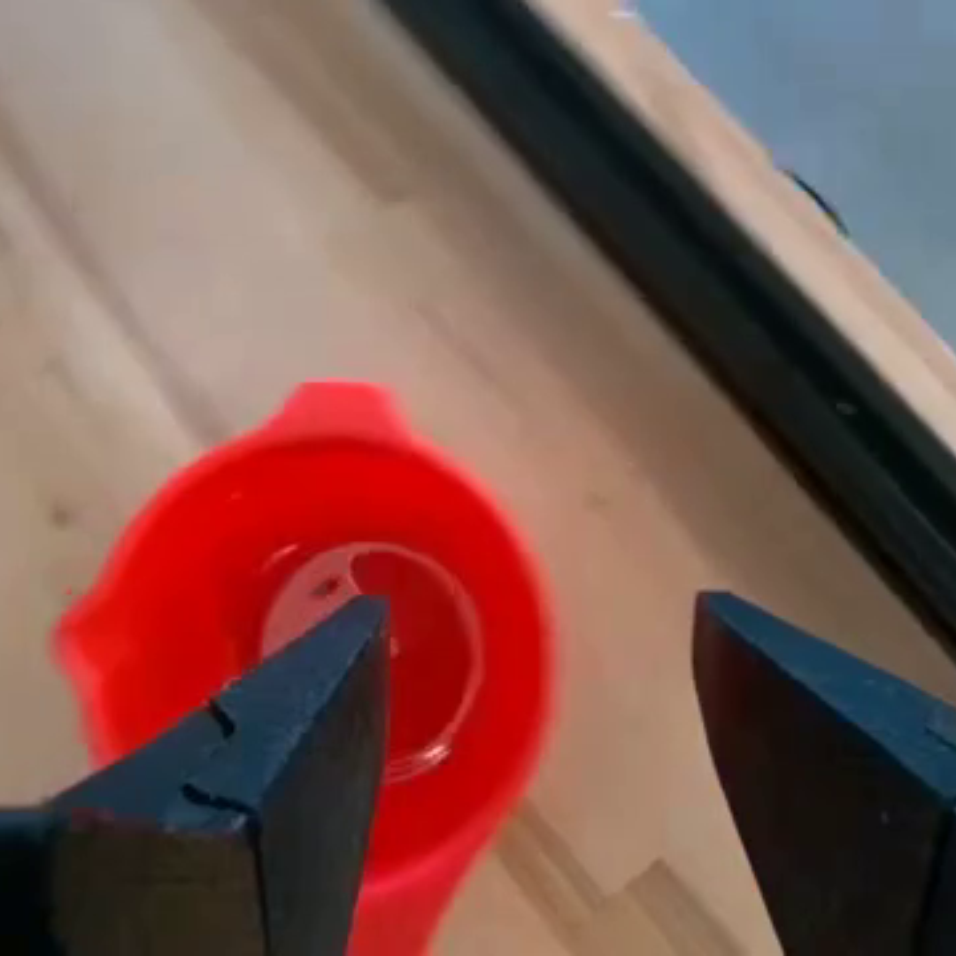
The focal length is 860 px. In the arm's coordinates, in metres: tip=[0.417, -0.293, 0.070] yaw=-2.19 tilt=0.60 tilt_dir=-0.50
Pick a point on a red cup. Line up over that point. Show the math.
Red cup: pixel (455, 532)
Spot straight below the gripper: (551, 635)
Offset right in the image ≈ -0.016 m
Offset up in the image ≈ 0.018 m
Image right, in the arm's axes = (cos(yaw), sin(yaw)) = (cos(-2.19), sin(-2.19)) = (-0.580, -0.814)
Image up, in the arm's axes = (-sin(yaw), cos(yaw)) = (0.814, -0.580)
Move = offset right × image right + offset up × image up = -0.016 × (-0.580, -0.814) + 0.018 × (0.814, -0.580) = (0.024, 0.003) m
New position = tip + move = (0.417, -0.293) + (0.024, 0.003) = (0.441, -0.290) m
Distance to move = √(0.024² + 0.003²) = 0.024 m
Lined up before moving (within 0.02 m)? 0.024 ≥ 0.02, so no
